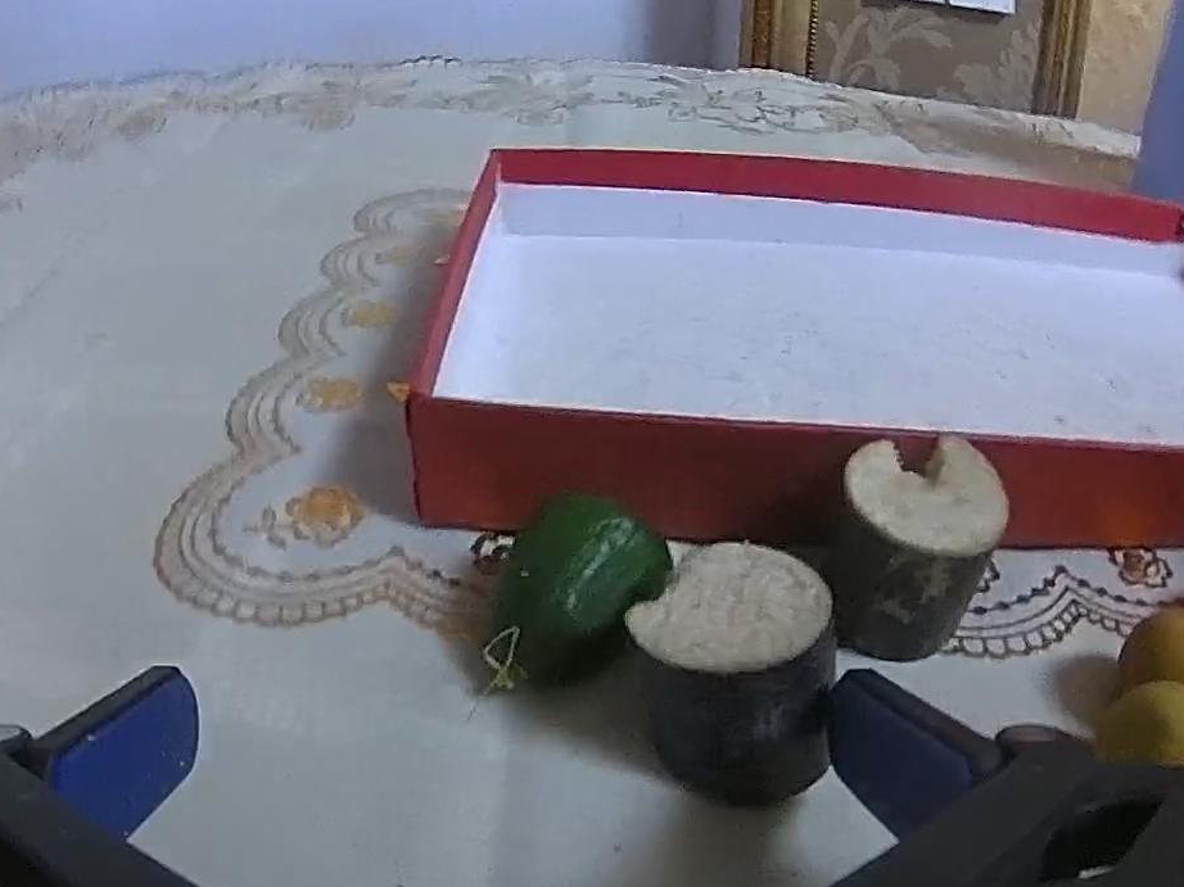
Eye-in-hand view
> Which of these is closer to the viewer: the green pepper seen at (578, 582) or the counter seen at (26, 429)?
the green pepper
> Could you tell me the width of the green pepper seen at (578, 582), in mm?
26 millimeters
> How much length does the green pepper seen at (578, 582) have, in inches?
1.6 inches
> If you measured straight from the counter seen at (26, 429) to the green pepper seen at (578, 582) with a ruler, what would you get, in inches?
6.9 inches
